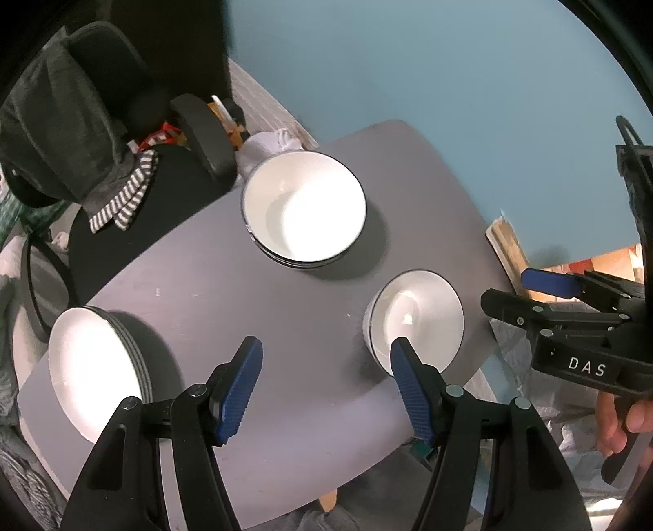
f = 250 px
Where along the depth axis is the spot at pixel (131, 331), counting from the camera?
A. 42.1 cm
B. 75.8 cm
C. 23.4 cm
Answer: C
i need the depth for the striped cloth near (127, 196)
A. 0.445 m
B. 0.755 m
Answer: A
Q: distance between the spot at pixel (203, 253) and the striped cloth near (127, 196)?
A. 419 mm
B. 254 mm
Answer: A
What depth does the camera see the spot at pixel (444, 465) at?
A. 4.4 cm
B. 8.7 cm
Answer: A
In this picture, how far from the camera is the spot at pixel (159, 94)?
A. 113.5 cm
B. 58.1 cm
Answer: B
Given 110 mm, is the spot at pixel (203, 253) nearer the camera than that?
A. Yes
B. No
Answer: B
